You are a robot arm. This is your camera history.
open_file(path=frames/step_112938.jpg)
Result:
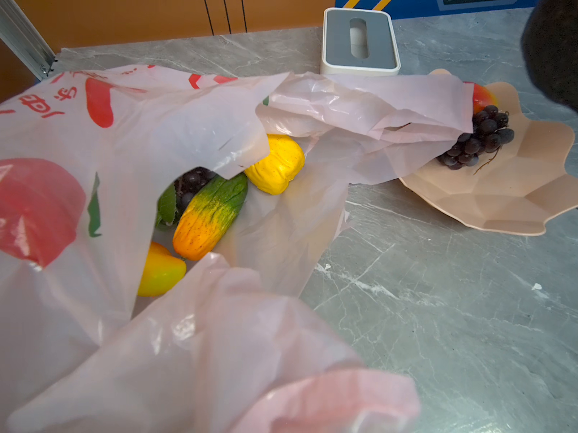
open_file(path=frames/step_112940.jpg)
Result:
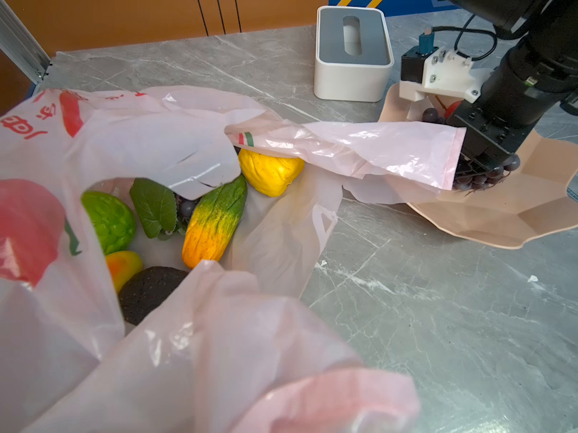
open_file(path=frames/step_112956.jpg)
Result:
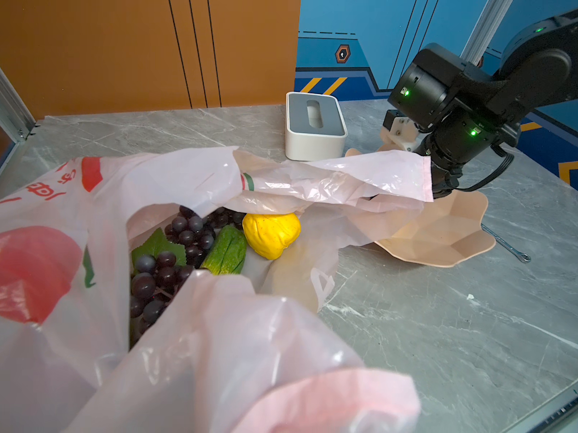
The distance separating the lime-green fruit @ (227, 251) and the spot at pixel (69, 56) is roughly 0.526 m.
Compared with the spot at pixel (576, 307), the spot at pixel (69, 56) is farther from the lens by 0.157 m.
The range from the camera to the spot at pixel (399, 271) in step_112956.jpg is 0.359 m.
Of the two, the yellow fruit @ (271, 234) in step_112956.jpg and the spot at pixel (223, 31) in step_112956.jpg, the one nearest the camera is the yellow fruit @ (271, 234) in step_112956.jpg.
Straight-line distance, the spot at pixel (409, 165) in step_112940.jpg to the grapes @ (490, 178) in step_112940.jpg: 0.137 m.
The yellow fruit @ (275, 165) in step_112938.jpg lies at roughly 0.281 m from the camera.
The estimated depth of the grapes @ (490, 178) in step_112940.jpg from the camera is 0.254 m.
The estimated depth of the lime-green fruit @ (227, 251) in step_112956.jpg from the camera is 0.300 m.
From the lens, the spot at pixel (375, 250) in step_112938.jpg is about 0.295 m away.
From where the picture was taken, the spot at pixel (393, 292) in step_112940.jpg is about 0.270 m away.
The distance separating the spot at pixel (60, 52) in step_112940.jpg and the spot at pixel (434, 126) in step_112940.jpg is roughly 0.675 m.
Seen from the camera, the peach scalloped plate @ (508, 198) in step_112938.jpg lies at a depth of 0.307 m.
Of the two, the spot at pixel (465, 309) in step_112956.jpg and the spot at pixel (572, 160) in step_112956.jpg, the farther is the spot at pixel (572, 160) in step_112956.jpg.
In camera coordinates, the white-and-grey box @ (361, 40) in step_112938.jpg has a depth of 0.403 m.
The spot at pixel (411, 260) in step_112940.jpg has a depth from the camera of 0.286 m.
